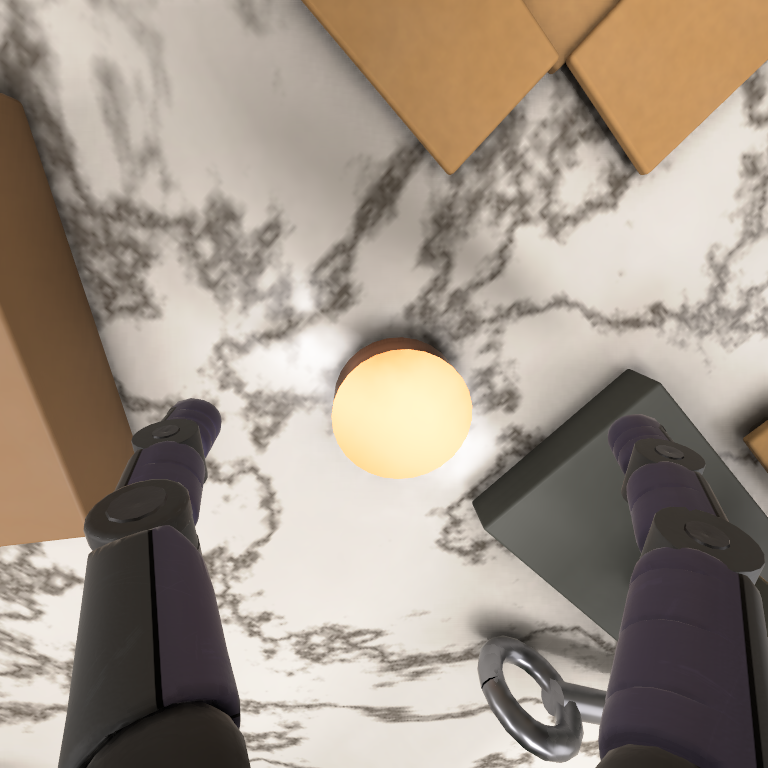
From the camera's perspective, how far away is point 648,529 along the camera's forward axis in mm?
87

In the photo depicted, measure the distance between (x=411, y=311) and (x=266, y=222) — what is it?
8.1cm

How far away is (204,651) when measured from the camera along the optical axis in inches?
2.25

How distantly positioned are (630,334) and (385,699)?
31.1 cm

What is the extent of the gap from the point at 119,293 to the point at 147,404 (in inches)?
2.28

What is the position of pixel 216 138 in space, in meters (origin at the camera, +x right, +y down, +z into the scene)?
(-0.073, -0.107, 0.171)

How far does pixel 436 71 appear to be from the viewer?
157mm

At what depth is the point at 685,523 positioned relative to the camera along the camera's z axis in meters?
0.08

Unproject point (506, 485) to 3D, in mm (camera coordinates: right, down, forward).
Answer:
(72, 59, 230)

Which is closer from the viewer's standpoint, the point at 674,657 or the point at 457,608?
the point at 674,657

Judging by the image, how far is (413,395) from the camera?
7.52 inches

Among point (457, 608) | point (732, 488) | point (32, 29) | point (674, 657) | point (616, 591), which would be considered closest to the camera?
point (674, 657)

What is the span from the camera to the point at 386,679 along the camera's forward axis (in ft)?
0.96

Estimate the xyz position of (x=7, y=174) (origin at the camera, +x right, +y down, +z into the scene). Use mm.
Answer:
(-144, -80, 151)

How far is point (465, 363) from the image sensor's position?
0.702 ft

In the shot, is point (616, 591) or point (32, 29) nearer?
point (32, 29)

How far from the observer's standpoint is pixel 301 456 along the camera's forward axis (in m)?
0.23

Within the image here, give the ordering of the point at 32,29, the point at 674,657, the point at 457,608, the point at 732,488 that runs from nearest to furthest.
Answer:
the point at 674,657 → the point at 32,29 → the point at 732,488 → the point at 457,608

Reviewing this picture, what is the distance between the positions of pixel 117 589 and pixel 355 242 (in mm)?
164

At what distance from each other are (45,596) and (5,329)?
0.20m

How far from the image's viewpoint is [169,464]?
9.8 cm

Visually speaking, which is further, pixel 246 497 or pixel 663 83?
pixel 246 497

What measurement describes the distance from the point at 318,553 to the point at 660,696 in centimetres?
22.3
